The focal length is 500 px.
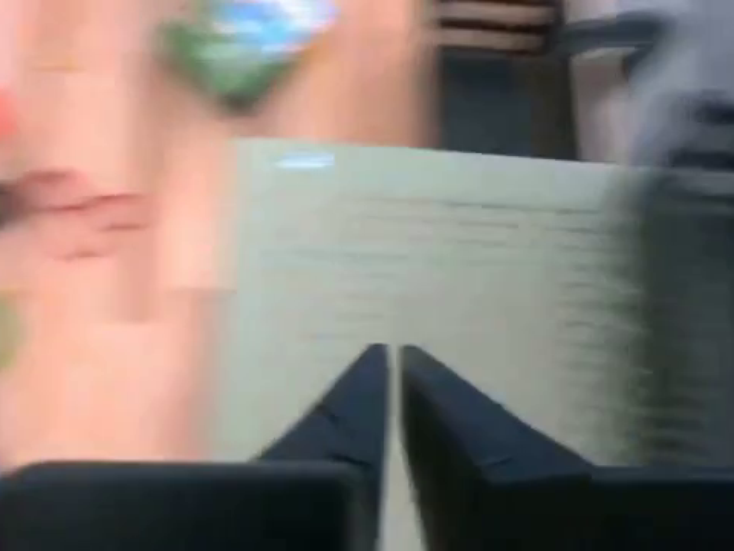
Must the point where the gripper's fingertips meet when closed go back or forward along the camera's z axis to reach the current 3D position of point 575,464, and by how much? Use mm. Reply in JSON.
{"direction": "back", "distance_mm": 49}

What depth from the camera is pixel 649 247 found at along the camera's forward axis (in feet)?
0.686

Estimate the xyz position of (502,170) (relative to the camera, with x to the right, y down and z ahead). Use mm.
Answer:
(57, -44, 210)

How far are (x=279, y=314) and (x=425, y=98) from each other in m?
0.269

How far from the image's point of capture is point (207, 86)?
1.169 ft

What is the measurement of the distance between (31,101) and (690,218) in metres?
0.411

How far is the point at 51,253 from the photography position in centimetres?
32.1

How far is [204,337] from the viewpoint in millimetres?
323

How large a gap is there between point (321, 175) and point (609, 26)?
1.037 ft

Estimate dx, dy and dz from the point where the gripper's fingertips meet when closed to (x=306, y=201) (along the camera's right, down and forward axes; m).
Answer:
(-0.032, -0.048, 0.086)

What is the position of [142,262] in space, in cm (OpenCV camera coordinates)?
(-15.1, -0.9, 32.9)

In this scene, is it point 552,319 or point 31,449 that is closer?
point 552,319

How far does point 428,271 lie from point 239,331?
0.249ft

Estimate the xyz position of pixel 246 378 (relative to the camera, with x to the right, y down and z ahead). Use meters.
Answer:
(-0.043, 0.037, 0.177)

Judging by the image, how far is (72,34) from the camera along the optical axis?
36.1cm

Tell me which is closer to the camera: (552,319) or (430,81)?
(552,319)

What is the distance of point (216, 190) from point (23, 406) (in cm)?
18.3

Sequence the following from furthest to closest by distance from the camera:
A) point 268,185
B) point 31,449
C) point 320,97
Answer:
point 320,97
point 31,449
point 268,185

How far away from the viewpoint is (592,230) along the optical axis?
20.9 centimetres

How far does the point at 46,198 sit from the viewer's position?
1.080 feet

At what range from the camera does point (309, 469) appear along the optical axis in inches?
1.44

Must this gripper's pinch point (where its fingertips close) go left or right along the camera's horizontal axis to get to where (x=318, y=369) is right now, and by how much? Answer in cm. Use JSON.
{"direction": "left", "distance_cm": 2.6}

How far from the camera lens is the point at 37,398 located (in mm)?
299

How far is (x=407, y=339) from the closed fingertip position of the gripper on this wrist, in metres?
0.080

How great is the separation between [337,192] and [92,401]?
0.728ft

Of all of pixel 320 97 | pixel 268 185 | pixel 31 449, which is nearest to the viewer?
pixel 268 185

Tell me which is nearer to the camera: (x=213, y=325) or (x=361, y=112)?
(x=213, y=325)
